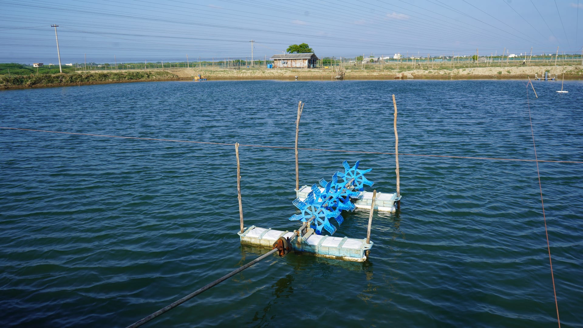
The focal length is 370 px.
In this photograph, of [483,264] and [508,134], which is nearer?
[483,264]

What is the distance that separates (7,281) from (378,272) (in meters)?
12.9

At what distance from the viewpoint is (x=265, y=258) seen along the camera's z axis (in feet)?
47.5

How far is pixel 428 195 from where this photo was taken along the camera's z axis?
1967 cm

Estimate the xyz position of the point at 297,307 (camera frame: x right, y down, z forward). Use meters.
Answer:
(0.18, 4.49, 11.73)

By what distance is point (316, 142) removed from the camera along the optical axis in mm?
30656

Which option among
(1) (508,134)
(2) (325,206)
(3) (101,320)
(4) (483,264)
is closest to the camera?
(3) (101,320)

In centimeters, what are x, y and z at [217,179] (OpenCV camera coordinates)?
(-445, 90, 2255)

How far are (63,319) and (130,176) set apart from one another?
41.3ft

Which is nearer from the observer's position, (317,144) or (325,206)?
(325,206)

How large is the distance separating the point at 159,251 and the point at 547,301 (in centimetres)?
1352

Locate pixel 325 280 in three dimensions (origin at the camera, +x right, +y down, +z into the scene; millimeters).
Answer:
(1163, 4035, 12977)

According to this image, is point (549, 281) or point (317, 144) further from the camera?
point (317, 144)

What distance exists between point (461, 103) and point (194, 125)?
3624cm

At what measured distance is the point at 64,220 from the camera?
17.2m

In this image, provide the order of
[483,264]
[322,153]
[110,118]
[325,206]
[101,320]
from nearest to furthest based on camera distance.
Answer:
[101,320] → [483,264] → [325,206] → [322,153] → [110,118]

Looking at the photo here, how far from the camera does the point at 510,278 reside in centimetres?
1273

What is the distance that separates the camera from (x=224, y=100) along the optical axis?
61781 millimetres

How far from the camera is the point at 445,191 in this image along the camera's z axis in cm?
2003

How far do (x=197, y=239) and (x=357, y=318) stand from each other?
7.51 metres

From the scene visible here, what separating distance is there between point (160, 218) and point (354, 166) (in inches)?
395

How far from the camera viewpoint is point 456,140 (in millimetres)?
30859

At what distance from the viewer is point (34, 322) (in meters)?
11.0
